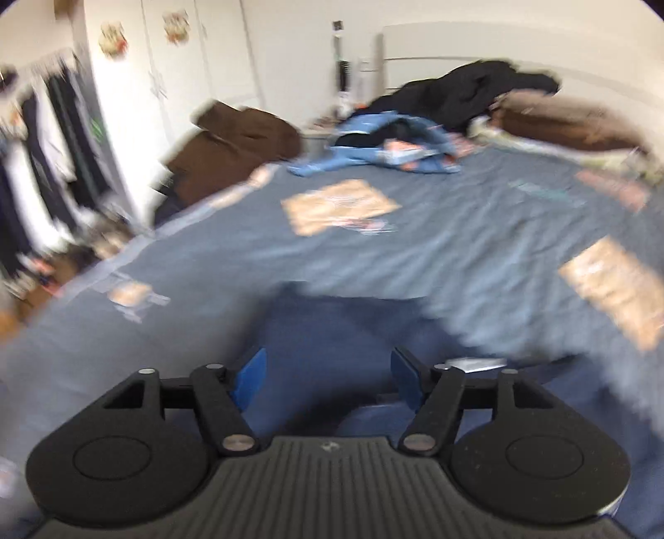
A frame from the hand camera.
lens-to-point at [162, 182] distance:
1.087 m
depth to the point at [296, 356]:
0.279 m
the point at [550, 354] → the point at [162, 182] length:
1.323 m
